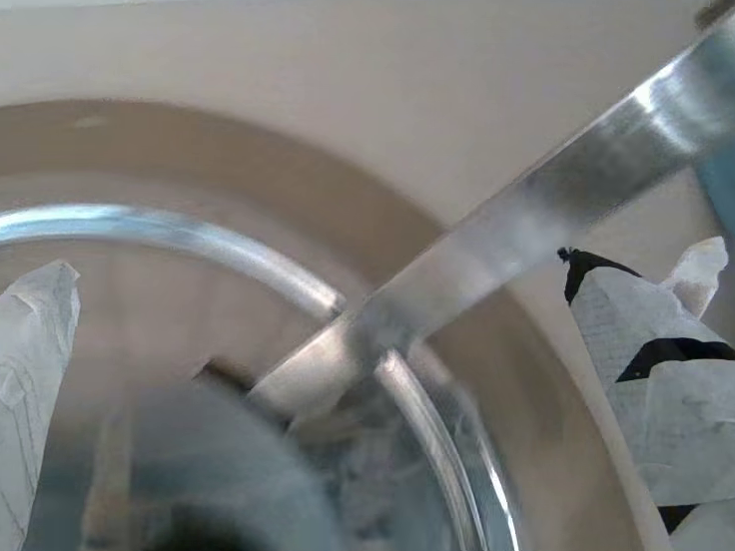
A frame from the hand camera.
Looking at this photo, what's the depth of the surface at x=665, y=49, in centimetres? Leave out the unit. 25.7
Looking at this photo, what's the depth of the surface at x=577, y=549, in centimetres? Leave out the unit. 19.1
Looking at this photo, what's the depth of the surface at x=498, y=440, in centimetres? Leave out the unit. 19.4
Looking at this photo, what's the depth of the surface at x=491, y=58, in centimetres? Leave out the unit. 23.6
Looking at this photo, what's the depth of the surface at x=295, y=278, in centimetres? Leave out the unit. 19.0
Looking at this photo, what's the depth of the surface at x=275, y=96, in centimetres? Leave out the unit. 21.1
